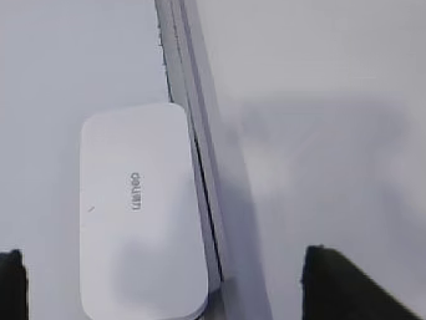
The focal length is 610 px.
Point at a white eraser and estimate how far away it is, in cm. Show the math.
Position in the image: (140, 214)
Opposite edges: (79, 234), (201, 223)
Apparent size = √((201 − 79)² + (234 − 223)²) = 122 px
True size ≈ 5.8 cm
Depth = focal length × true size / apparent size = 610 × 5.8 / 122 = 29.0 cm
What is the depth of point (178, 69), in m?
0.386
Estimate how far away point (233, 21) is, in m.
0.411
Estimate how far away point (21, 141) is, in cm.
36.7
